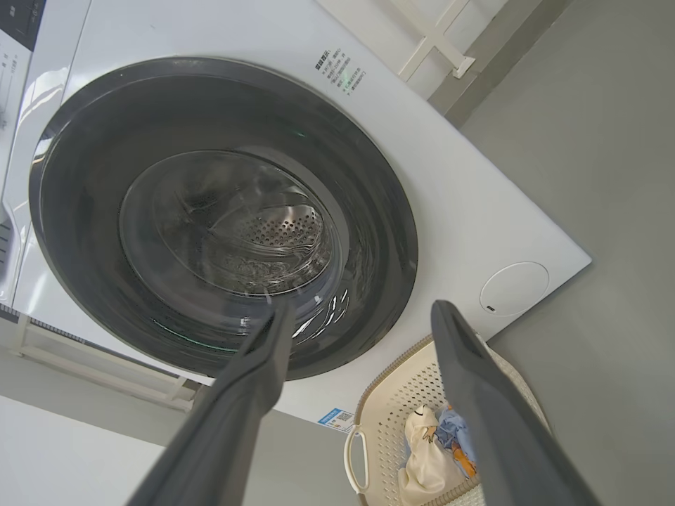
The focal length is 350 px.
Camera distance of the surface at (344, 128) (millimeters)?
338 mm

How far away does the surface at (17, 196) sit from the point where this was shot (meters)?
0.411 m

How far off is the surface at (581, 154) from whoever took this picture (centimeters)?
62.1 cm

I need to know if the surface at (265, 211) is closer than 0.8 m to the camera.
yes

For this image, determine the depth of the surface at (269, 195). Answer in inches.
18.2 in

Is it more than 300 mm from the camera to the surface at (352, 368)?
yes

